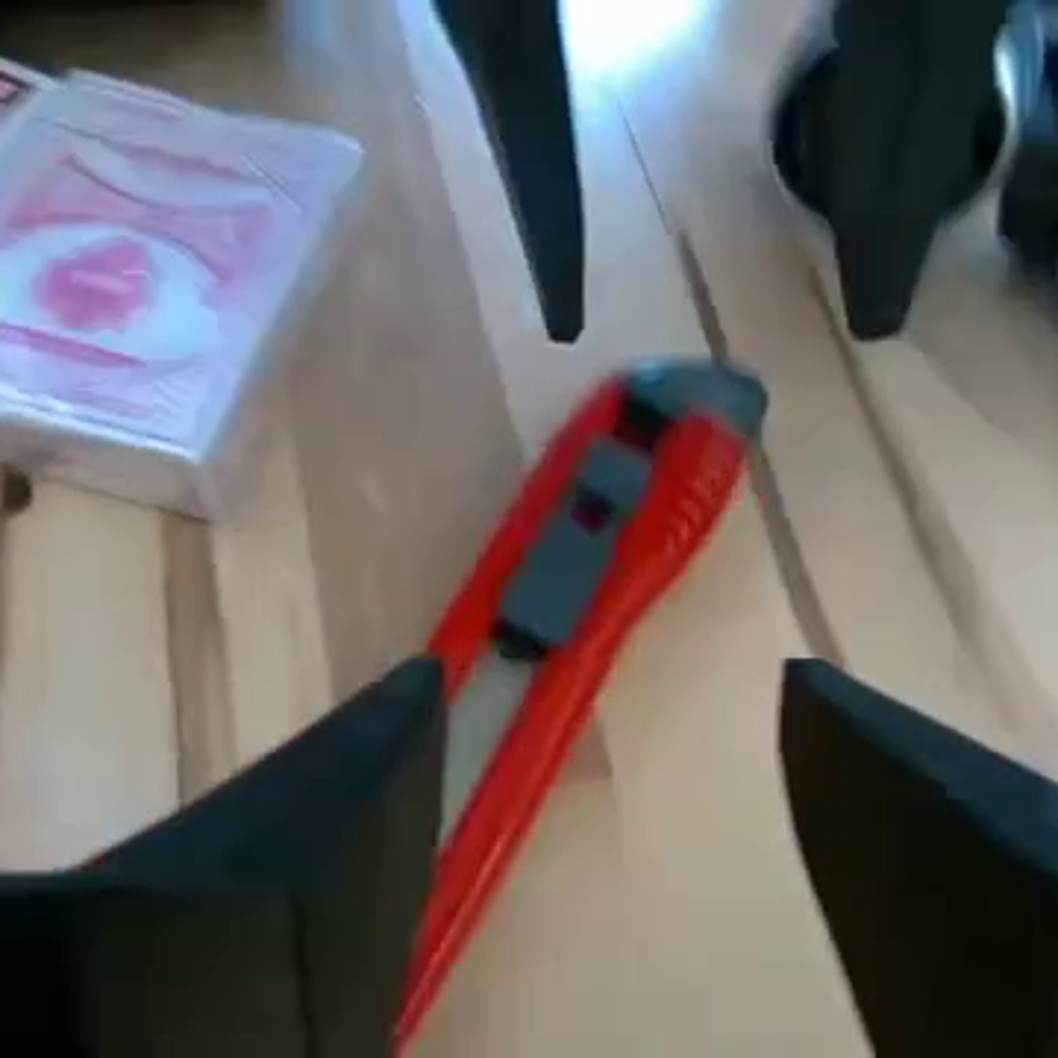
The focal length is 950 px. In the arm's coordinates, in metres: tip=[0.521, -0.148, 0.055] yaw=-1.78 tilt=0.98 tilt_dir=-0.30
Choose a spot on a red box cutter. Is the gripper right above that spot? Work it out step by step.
Red box cutter: at (630, 483)
Where the gripper would land: (546, 866)
Gap right in the picture ≈ 0.015 m
Gap up in the picture ≈ 0.071 m
Picture right, in the arm's axes = (cos(yaw), sin(yaw)) = (cos(-1.78), sin(-1.78)) = (-0.208, -0.978)
Picture up, in the arm's axes = (-sin(yaw), cos(yaw)) = (0.978, -0.208)
Move = gap right * picture right + gap up * picture up = 0.015 * (-0.208, -0.978) + 0.071 * (0.978, -0.208) = (0.066, -0.029) m
New position = tip + move = (0.521, -0.148) + (0.066, -0.029) = (0.587, -0.177) m
Distance to move = sqrt(0.066^2 + (-0.029)^2) = 0.072 m
Lined up (within 0.02 m)? 0.072 >= 0.02, so no
